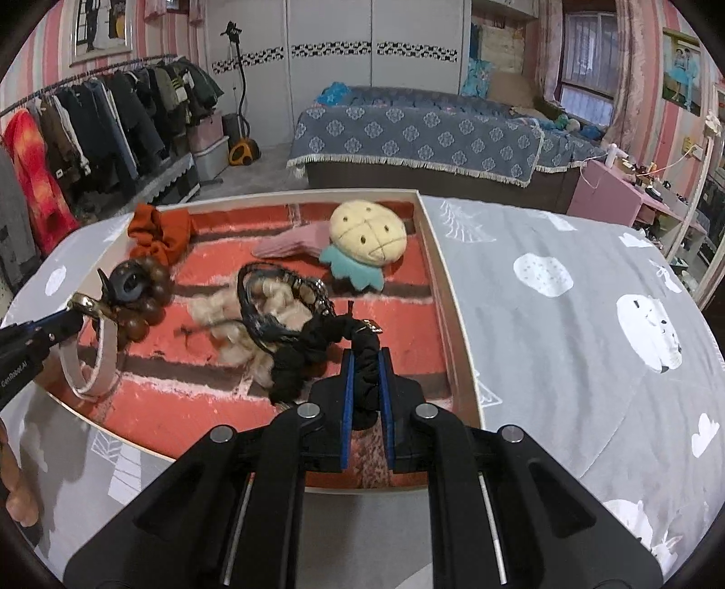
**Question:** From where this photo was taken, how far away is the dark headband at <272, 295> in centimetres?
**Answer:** About 16.3 cm.

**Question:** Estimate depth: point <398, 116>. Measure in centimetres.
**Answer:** About 114.2 cm.

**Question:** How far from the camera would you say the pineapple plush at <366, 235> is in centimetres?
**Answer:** About 19.7 cm.

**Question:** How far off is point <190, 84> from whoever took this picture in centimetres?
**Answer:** About 146.6 cm.

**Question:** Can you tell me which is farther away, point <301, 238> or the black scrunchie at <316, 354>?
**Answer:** Point <301, 238>.

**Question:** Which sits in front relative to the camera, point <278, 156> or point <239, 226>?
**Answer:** Point <239, 226>.

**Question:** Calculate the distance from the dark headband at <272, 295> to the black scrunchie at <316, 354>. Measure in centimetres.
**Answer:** About 5.1 cm.

